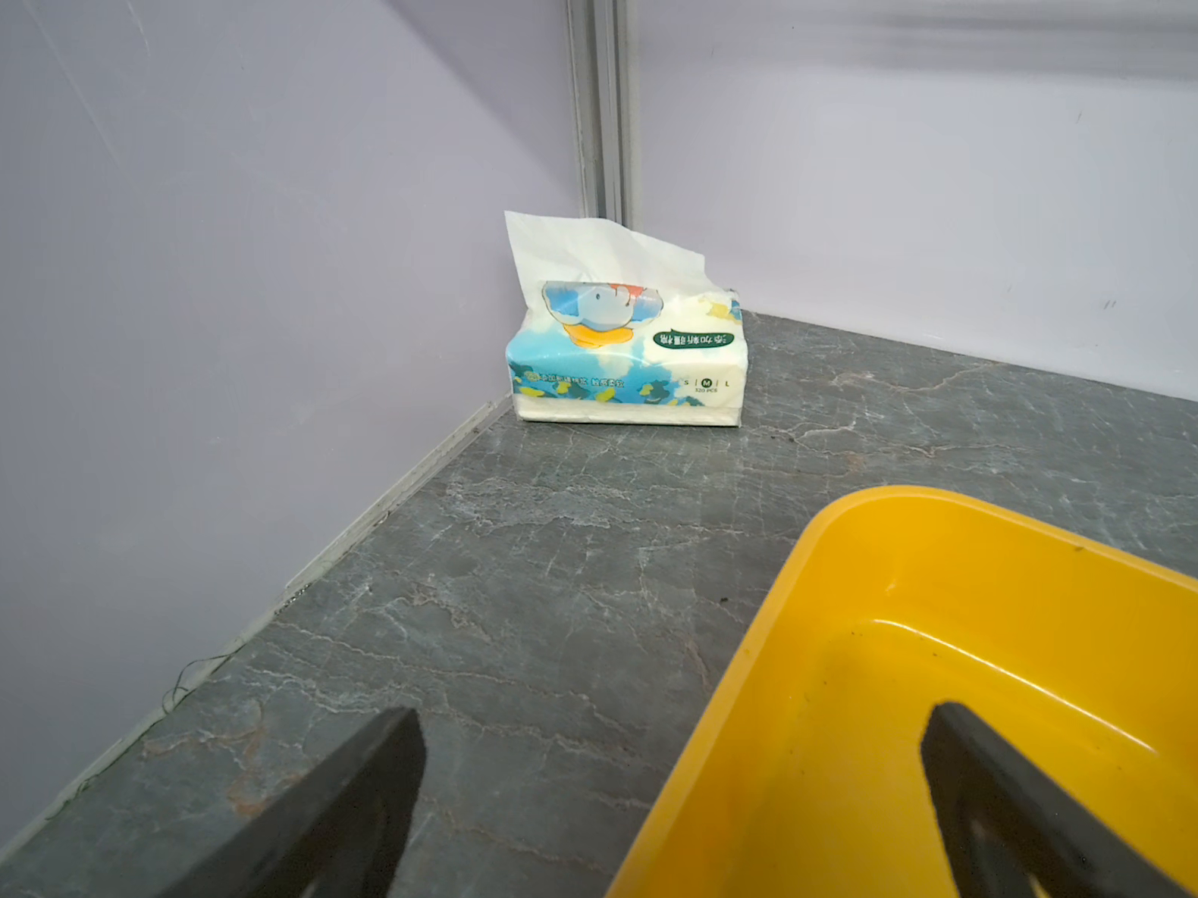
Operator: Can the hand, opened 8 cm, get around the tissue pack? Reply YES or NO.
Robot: NO
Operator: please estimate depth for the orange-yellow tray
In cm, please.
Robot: 16.5
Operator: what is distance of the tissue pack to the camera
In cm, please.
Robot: 29.0
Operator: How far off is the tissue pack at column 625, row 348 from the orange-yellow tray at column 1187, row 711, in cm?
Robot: 26.3
